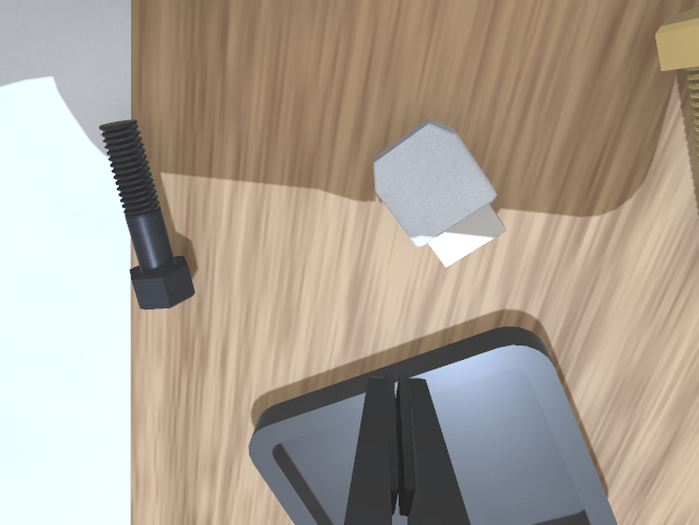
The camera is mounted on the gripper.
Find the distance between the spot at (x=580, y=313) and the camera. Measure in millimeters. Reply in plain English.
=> About 157 mm from the camera.
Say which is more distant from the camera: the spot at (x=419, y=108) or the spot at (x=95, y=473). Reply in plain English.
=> I think the spot at (x=95, y=473).
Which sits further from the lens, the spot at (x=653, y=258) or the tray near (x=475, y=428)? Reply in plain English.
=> That would be the tray near (x=475, y=428).
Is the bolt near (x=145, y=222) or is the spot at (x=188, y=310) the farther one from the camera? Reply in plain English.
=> The spot at (x=188, y=310) is deeper.
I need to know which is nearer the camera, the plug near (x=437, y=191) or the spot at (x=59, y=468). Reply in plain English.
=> The closer one is the plug near (x=437, y=191).
